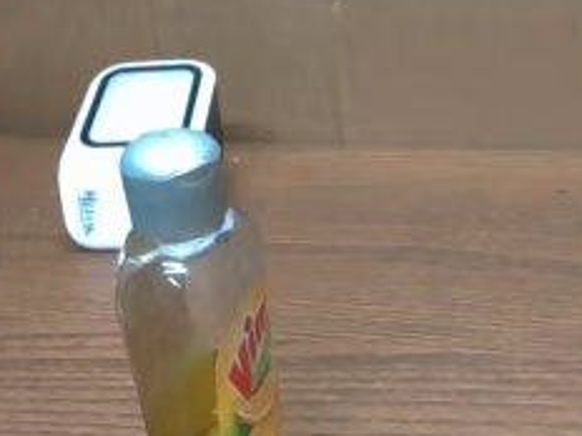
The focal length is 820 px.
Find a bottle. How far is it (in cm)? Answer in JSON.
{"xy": [189, 281], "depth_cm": 24.9}
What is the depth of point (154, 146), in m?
0.245
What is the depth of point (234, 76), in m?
0.654
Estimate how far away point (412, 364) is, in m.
0.400
